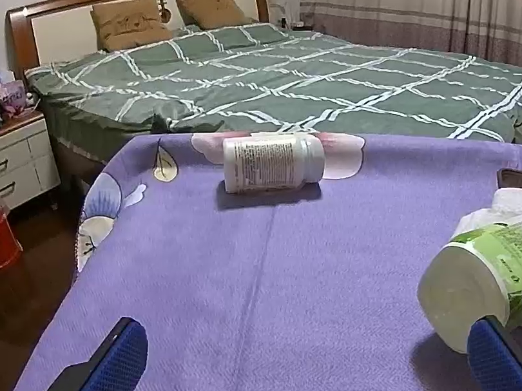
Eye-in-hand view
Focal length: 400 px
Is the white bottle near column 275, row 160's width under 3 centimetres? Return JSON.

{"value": false}

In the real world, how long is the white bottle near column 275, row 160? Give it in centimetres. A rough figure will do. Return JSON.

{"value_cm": 8}

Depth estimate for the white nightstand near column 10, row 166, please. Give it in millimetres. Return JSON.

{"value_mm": 1427}

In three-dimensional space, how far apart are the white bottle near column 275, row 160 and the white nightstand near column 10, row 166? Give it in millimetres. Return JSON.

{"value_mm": 1705}

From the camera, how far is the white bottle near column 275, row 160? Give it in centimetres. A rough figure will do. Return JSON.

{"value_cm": 32}

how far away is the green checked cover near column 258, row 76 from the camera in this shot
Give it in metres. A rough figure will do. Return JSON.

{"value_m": 1.51}

